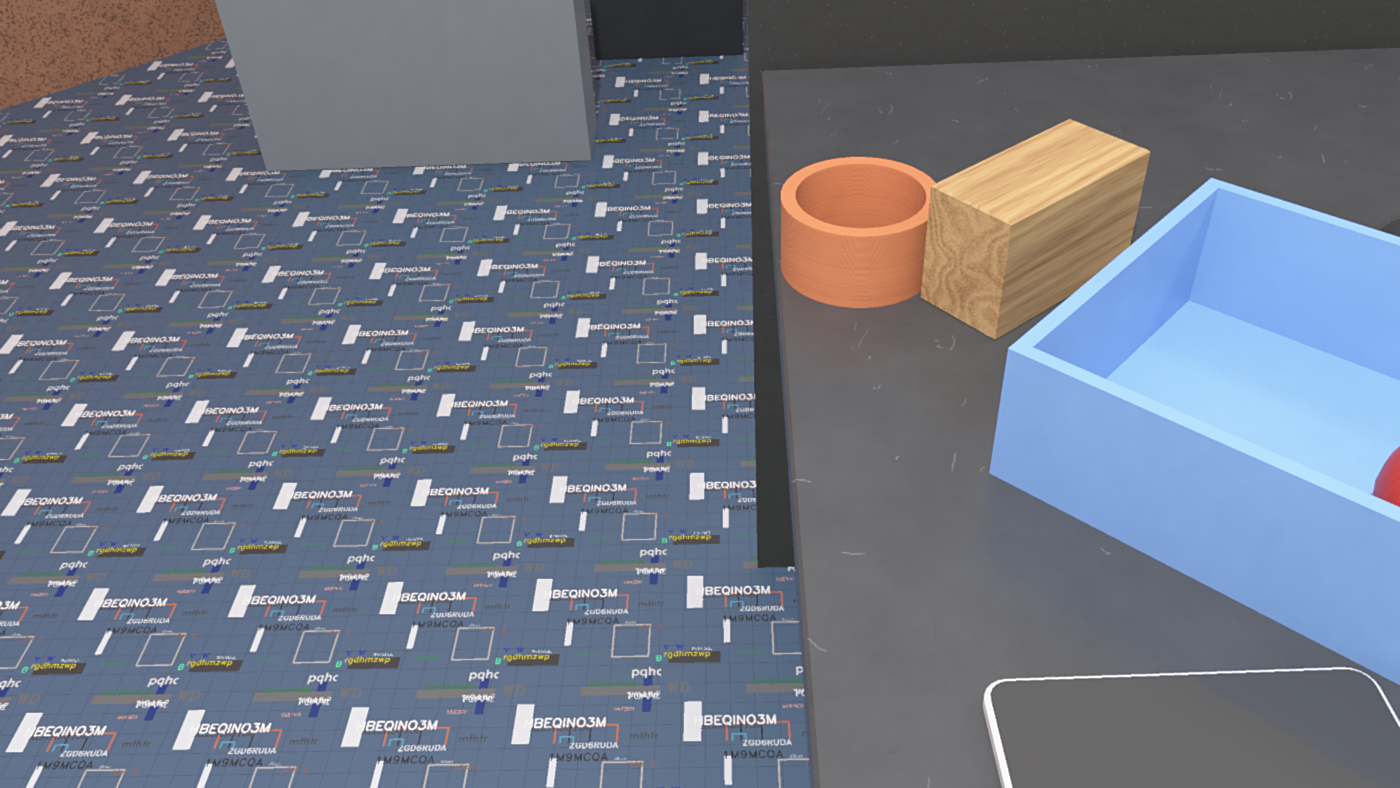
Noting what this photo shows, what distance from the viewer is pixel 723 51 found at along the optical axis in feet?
8.12

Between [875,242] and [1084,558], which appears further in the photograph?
[875,242]

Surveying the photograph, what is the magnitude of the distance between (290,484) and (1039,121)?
3.430ft

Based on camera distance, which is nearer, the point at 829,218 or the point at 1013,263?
the point at 1013,263

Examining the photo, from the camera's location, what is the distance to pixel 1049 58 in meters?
0.96

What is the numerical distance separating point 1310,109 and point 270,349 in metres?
1.39

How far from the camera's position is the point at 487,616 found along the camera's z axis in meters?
1.31

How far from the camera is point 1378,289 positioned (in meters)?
0.59

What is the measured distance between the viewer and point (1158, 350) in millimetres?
630

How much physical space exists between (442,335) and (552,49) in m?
0.58

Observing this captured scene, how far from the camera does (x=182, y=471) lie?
4.981 ft

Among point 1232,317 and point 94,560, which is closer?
point 1232,317

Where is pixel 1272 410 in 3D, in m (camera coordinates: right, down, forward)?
(0.287, 0.008, 0.588)

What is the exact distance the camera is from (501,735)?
1.18 m

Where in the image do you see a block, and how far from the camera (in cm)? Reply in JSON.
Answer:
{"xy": [1030, 225], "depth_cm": 61.3}

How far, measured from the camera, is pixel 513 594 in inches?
52.33

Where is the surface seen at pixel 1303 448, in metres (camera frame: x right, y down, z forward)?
(0.291, 0.026, 0.565)

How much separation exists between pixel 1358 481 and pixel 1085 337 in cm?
14.0
